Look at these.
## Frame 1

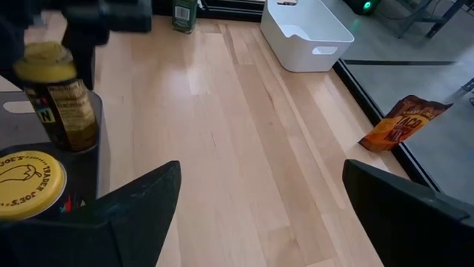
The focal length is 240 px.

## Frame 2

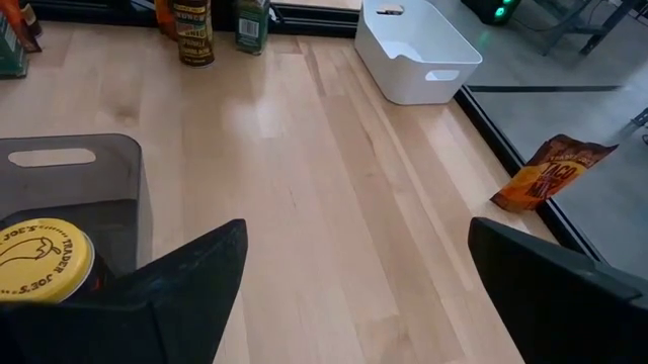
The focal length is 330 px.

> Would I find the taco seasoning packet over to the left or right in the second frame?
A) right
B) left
A)
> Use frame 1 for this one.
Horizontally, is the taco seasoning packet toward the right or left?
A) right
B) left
A)
